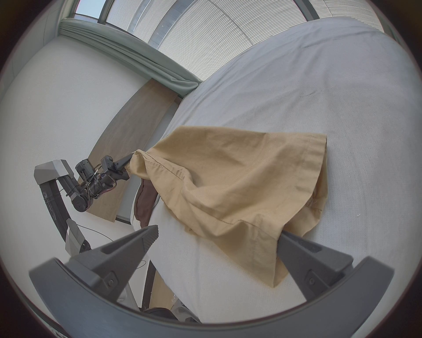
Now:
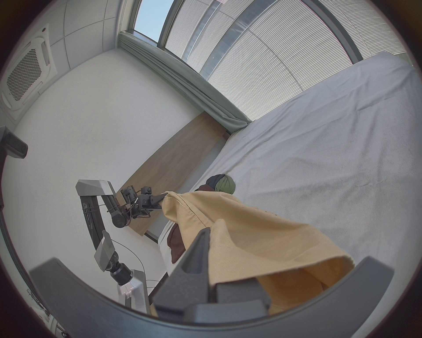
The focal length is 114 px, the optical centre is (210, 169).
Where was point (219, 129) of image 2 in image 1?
[170, 94]
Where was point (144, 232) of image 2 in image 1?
[115, 217]
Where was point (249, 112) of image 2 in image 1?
[201, 73]
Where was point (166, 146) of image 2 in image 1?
[114, 121]
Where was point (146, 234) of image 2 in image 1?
[117, 219]
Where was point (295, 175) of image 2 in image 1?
[239, 107]
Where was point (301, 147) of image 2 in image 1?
[245, 84]
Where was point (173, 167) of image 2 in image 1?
[126, 142]
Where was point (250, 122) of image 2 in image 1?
[201, 82]
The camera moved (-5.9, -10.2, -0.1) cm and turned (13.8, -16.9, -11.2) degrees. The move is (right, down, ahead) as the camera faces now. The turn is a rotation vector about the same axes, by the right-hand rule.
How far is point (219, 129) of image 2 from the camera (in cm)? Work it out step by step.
Match in image 1: (170, 94)
Lens distortion: too large to triangulate
Depth ≈ 142.0 cm
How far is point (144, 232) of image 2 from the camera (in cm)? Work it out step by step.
Match in image 1: (115, 217)
Lens distortion: too large to triangulate
Depth ≈ 78.2 cm
